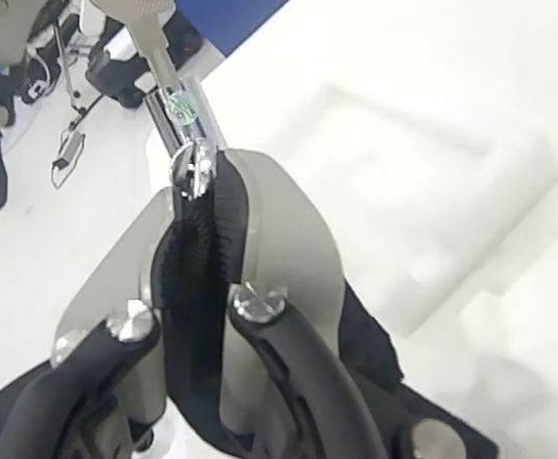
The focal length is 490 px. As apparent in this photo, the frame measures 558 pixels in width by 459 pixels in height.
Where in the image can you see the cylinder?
[181,120]

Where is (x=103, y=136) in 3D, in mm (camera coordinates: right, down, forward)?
(-984, -533, 2698)

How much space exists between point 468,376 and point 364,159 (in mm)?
211

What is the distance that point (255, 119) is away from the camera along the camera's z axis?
630mm

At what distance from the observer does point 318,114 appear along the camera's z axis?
0.527 meters

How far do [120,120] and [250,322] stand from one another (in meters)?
2.804

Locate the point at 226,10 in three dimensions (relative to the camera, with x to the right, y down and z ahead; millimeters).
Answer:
(-155, -712, 1556)

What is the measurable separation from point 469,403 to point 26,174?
11.269ft

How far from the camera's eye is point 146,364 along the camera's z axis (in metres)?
0.078

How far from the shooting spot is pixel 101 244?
6.839ft

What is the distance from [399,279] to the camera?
0.357 m

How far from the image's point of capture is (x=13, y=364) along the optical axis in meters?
1.995

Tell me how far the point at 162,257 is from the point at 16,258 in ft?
9.316

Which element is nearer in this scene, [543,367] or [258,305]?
[258,305]

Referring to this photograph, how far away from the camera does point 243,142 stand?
2.022ft

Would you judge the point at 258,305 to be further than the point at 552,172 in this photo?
No

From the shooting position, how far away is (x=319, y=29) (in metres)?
0.654
